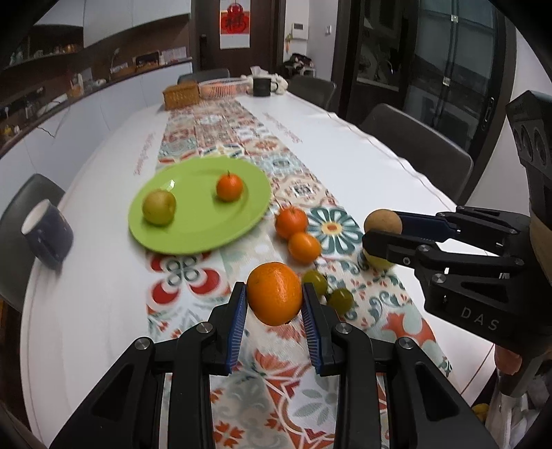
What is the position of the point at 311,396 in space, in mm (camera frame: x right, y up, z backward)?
(33, -143, -146)

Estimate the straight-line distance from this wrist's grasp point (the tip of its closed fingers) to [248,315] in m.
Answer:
0.086

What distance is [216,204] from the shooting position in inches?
11.78

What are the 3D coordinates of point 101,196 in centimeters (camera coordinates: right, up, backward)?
(-35.6, 8.0, -32.9)

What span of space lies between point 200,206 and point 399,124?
0.574 m

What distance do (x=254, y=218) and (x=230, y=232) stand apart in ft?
0.116

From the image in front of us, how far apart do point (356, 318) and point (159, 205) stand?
0.876ft

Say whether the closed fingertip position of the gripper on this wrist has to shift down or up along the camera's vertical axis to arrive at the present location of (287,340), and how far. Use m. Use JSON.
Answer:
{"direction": "down", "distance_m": 0.065}

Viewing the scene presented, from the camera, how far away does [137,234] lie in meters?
0.237

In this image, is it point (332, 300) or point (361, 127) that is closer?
point (332, 300)

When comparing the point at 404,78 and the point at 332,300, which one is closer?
the point at 332,300

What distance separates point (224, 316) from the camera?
0.279 ft

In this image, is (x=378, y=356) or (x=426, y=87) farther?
(x=426, y=87)

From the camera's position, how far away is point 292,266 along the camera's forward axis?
0.787 feet

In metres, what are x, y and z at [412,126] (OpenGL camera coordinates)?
(0.389, 0.304, -0.443)

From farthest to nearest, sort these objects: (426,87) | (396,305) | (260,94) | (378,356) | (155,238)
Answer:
(426,87)
(260,94)
(155,238)
(396,305)
(378,356)

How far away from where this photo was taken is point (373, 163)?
0.427 m

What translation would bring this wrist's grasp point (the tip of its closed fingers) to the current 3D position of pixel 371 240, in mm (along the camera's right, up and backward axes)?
(67, 31, -4)

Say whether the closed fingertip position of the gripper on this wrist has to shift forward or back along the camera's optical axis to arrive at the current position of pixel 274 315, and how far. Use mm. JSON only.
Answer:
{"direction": "back", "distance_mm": 27}

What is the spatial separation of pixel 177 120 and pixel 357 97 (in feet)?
6.196

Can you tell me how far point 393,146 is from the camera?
49.8cm

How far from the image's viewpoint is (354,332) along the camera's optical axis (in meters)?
0.071

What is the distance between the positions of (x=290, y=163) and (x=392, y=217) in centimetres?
28.4

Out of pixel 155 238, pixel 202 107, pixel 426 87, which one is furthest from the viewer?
pixel 426 87

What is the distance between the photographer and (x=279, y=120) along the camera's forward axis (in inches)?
22.85

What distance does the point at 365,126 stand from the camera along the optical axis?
22.17 inches

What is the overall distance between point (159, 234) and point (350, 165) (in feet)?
1.235
